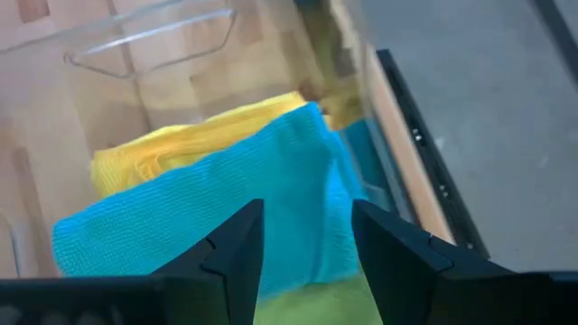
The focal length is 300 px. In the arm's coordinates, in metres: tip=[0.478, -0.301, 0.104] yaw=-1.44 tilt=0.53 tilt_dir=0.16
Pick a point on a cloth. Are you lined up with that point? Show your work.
Cloth: at (127, 165)
Going straight down, the gripper lands at: (311, 212)
Gap right in the picture ≈ -0.102 m
Gap up in the picture ≈ 0.025 m
Picture right, in the arm's axes = (cos(yaw), sin(yaw)) = (cos(-1.44), sin(-1.44)) = (0.130, -0.991)
Picture up, in the arm's axes = (-sin(yaw), cos(yaw)) = (0.991, 0.130)
Move = gap right * picture right + gap up * picture up = -0.102 * (0.130, -0.991) + 0.025 * (0.991, 0.130) = (0.012, 0.104) m
New position = tip + move = (0.478, -0.301) + (0.012, 0.104) = (0.490, -0.197) m
Distance to move = sqrt(0.012^2 + 0.104^2) = 0.105 m
Lined up (within 0.02 m)? 0.105 >= 0.02, so no
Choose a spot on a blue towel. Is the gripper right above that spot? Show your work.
Blue towel: at (287, 167)
Going straight down, the gripper lands at: (311, 212)
Gap right in the picture ≈ -0.011 m
Gap up in the picture ≈ 0.022 m
Picture right, in the arm's axes = (cos(yaw), sin(yaw)) = (cos(-1.44), sin(-1.44)) = (0.130, -0.991)
Picture up, in the arm's axes = (-sin(yaw), cos(yaw)) = (0.991, 0.130)
Move = gap right * picture right + gap up * picture up = -0.011 * (0.130, -0.991) + 0.022 * (0.991, 0.130) = (0.020, 0.014) m
New position = tip + move = (0.478, -0.301) + (0.020, 0.014) = (0.498, -0.287) m
Distance to move = sqrt(0.020^2 + 0.014^2) = 0.024 m
Lined up (within 0.02 m)? 0.024 >= 0.02, so no
